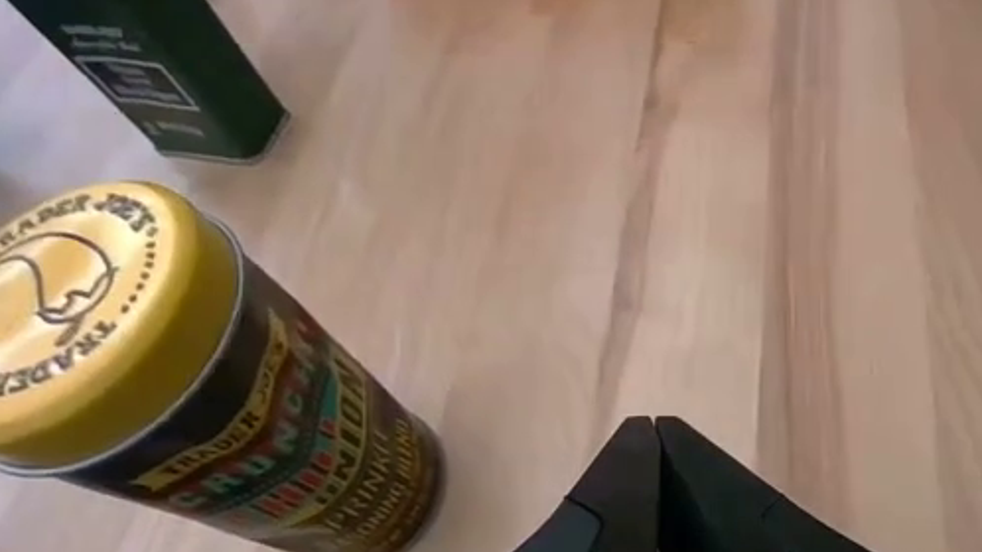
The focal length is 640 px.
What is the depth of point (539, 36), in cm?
27.5
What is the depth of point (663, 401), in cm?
18.7
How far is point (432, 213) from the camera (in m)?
0.237
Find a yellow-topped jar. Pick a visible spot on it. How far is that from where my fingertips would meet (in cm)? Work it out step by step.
Where the fingertips would meet: at (643, 452), depth: about 11.0 cm
Yellow-topped jar: at (137, 355), depth: about 9.1 cm
Forward = object depth - fingertip depth = 9.1 - 11.0 = -1.9 cm
Right of the fingertips: about -7.4 cm
Down from the fingertips: about -1.7 cm
Distance = sqrt(forward^2 + right^2 + down^2) = sqrt((-1.9)^2 + (-7.4)^2 + (-1.7)^2) = 7.8 cm
